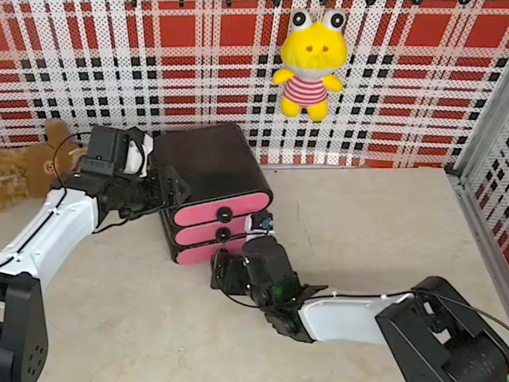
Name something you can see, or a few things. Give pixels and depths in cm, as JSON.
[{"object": "yellow frog plush toy", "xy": [312, 48], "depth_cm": 93.7}, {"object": "brown teddy bear", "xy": [17, 175], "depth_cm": 114.8}]
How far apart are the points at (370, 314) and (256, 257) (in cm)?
22.2
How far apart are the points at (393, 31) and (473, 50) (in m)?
0.173
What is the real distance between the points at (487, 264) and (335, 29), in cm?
57.7
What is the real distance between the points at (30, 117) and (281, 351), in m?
0.738
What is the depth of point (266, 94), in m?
1.149
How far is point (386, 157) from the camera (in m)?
1.271
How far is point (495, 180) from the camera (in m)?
1.174
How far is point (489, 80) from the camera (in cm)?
109.6
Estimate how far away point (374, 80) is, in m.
1.111
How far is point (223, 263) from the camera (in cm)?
91.5
